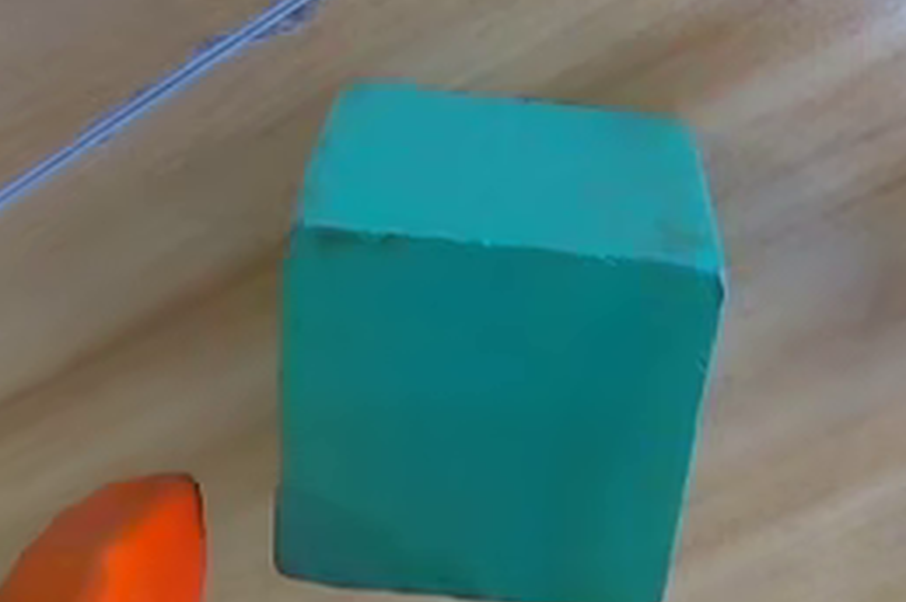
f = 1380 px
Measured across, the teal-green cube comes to 40 mm.
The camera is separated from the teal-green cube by 127 mm.
